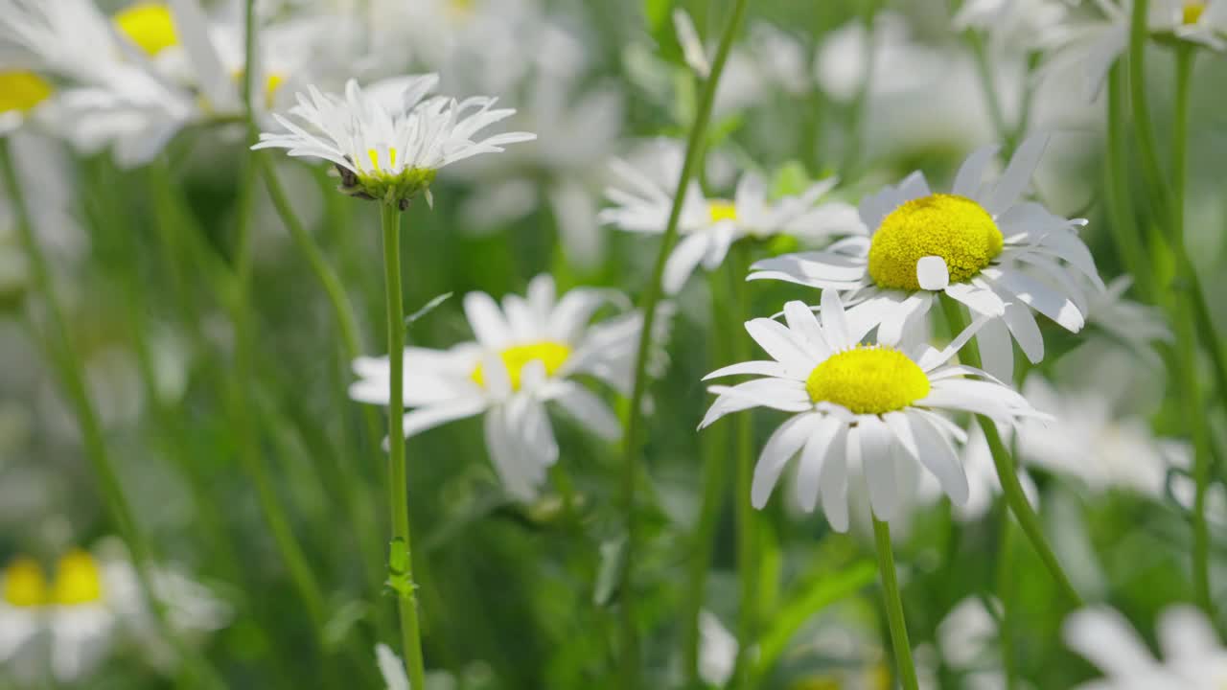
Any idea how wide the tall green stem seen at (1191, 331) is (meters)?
Around 0.004 metres across.
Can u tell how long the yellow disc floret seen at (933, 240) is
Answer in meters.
0.020 metres end to end.
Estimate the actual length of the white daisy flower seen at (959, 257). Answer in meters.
I'd guess 0.053 metres.
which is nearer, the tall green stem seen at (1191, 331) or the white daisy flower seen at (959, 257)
That would be the white daisy flower.
